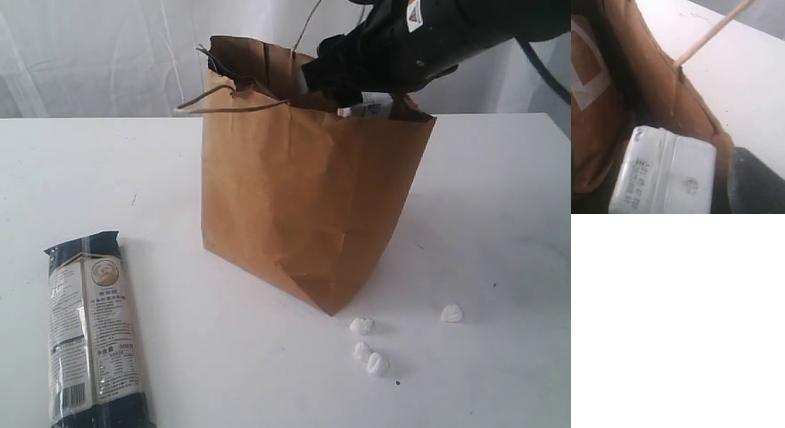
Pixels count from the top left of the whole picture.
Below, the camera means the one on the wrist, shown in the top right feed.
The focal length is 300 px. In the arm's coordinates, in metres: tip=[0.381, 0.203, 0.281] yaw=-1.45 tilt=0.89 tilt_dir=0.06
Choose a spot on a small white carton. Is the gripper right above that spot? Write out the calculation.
Small white carton: at (664, 186)
Where the gripper would land: (647, 178)
Error right in the picture ≈ 0.008 m
Error up in the picture ≈ -0.004 m
Picture right, in the arm's axes = (cos(yaw), sin(yaw)) = (cos(-1.45), sin(-1.45)) = (0.121, -0.993)
Picture up, in the arm's axes = (-sin(yaw), cos(yaw)) = (0.993, 0.121)
Move = error right × picture right + error up × picture up = 0.008 × (0.121, -0.993) + (-0.004) × (0.993, 0.121) = (-0.003, -0.008) m
New position = tip + move = (0.381, 0.203) + (-0.003, -0.008) = (0.378, 0.195) m
Distance to move = √((-0.003)² + (-0.008)²) = 0.009 m
Lined up (within 0.02 m)? 0.009 < 0.02, so yes
